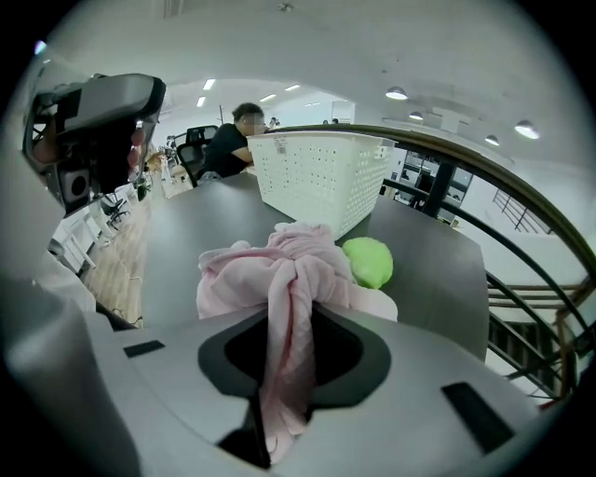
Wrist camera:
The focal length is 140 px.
What's the depth to point 265,224?
A. 23.9 cm B. 36.2 cm

B. 36.2 cm

Work out which of point 355,176 and point 190,235 is closer to the camera.
A. point 355,176 B. point 190,235

A. point 355,176

Need depth of point 347,175 from the camera.
A. 20.5 cm B. 29.0 cm

A. 20.5 cm

Tell me the distance between the camera and point 316,201.
A. 28.0 cm B. 42.9 cm

A. 28.0 cm

Pick the farther one: point 252,217 or point 370,183.
A. point 252,217 B. point 370,183

A. point 252,217

